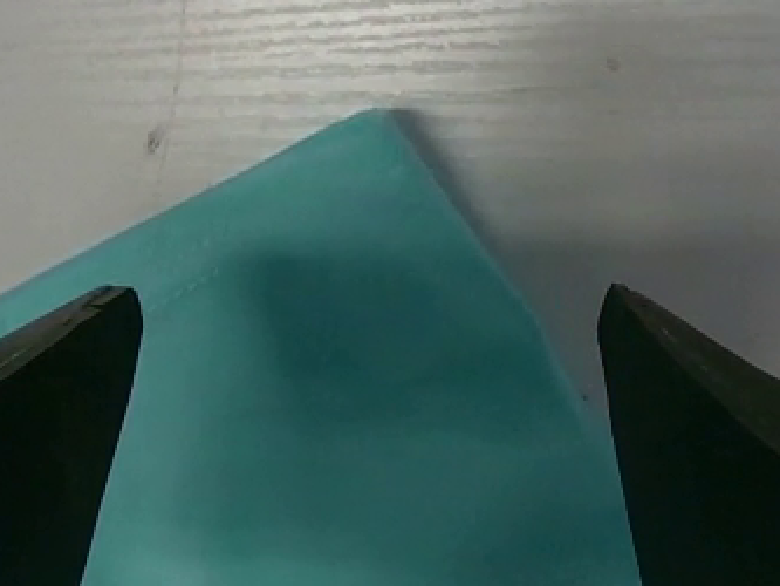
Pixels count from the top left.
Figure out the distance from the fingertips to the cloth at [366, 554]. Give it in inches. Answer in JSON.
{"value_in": 3}
